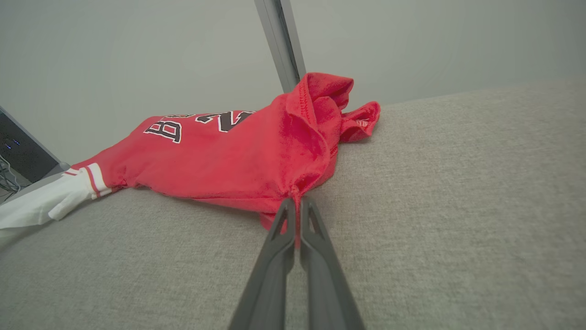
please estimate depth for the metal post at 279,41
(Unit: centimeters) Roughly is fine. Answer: about 50 cm
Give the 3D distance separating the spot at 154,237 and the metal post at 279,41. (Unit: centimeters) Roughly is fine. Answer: about 49 cm
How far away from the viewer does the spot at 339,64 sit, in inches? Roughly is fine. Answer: about 20 in
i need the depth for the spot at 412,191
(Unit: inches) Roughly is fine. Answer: about 5 in
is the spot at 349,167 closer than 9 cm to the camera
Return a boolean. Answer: false
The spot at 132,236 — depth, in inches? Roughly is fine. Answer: about 7 in
